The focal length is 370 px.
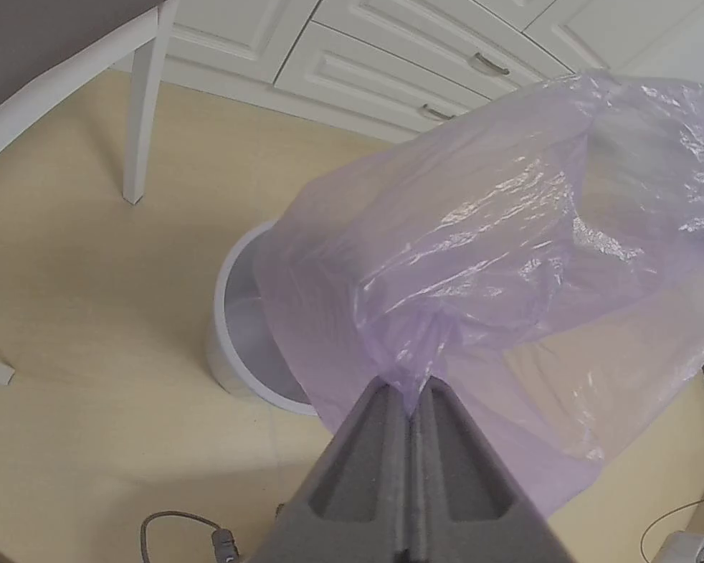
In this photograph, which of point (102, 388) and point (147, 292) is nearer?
point (102, 388)

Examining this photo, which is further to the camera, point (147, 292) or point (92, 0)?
point (147, 292)

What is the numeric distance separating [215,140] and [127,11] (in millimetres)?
512

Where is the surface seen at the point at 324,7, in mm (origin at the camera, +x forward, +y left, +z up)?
(528, 63, 461)

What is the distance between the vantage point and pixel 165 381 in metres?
0.529

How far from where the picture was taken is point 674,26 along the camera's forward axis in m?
0.549

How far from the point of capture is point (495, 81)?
2.407 ft

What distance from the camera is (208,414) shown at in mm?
543

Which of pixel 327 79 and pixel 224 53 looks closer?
pixel 224 53

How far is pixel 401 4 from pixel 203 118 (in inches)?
17.73

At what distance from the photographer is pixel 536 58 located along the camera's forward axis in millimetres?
664

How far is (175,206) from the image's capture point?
61.4 cm

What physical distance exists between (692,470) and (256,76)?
2.256 meters

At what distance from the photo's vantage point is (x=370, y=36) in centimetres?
59.8

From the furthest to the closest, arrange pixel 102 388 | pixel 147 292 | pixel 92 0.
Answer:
pixel 147 292
pixel 102 388
pixel 92 0

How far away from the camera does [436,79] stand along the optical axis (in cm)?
71.8

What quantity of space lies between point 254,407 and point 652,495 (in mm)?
1440

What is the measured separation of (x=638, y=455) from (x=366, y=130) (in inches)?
57.15

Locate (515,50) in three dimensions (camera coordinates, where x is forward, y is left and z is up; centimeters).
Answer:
(64.3, -34.8, 48.7)

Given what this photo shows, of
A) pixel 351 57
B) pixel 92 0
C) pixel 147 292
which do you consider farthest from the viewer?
pixel 351 57

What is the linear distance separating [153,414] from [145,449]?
0.049 meters

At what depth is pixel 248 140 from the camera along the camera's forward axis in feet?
2.389

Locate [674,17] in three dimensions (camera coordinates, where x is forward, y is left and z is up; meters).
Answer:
(0.520, -0.761, 0.585)
